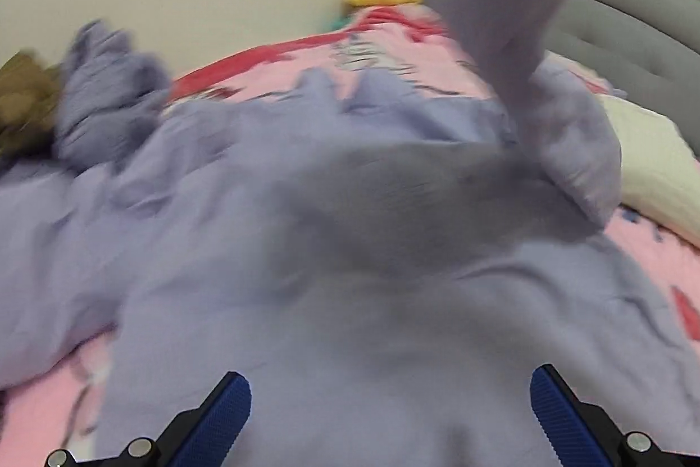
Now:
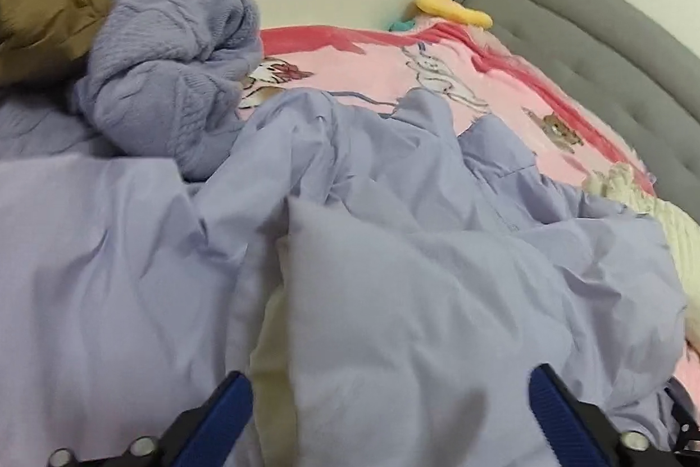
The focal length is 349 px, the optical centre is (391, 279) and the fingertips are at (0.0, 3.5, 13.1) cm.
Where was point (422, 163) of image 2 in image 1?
[292, 121]
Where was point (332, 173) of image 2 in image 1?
[212, 146]
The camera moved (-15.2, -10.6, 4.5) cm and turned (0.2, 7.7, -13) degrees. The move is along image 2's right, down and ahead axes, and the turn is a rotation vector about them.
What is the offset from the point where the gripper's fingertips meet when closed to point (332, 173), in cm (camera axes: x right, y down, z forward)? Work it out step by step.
In image 1: (212, 146)
Lens distortion: too large to triangulate
Estimated depth ≈ 23.3 cm
Right of the camera ≈ -4.1 cm
Down from the camera ≈ -7.4 cm
From the fingertips = (right, down, depth) - fingertips = (-4.1, -7.4, 23.3) - (0.0, 3.5, 13.1) = (-4.1, -10.9, 10.2) cm
Between the fingers? no
